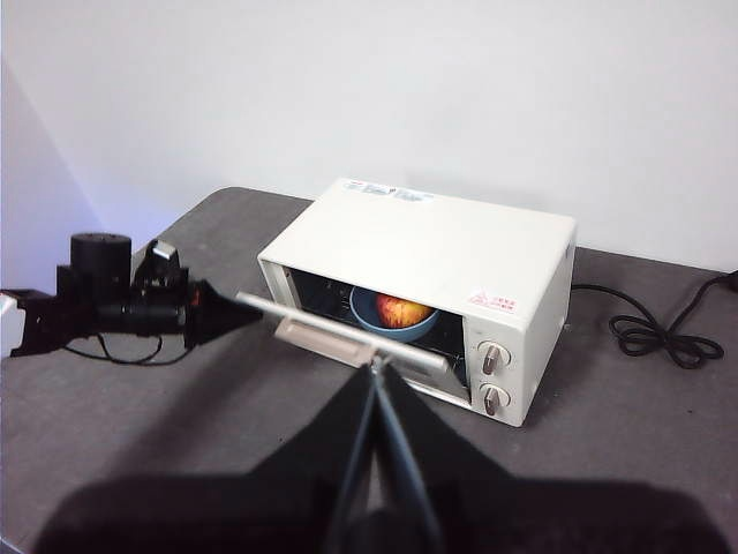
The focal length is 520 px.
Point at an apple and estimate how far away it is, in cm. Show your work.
Position in the image: (398, 312)
Edge pixels: (378, 308), (421, 319)
Span in the image = √((421 - 378)² + (319 - 308)²) = 44 px
Physical span ≈ 5.6 cm
Depth = focal length × physical span / span in the image = 520 × 5.6 / 44 = 66.2 cm
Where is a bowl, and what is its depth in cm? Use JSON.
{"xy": [362, 299], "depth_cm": 66.1}
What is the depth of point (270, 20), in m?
0.900
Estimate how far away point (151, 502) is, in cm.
5.4
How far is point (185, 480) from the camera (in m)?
0.058
